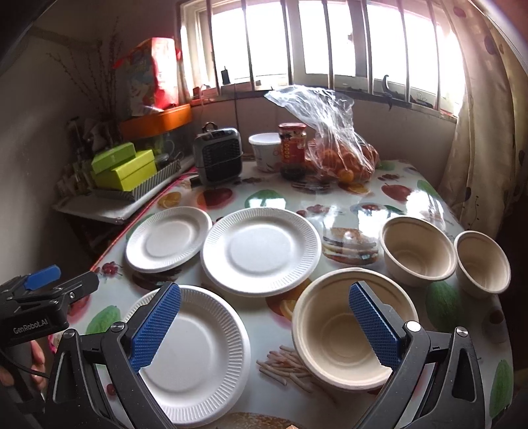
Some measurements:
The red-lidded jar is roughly 5.6 cm across.
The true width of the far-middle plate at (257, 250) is 17.1 cm.
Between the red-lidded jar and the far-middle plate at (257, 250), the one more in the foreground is the far-middle plate.
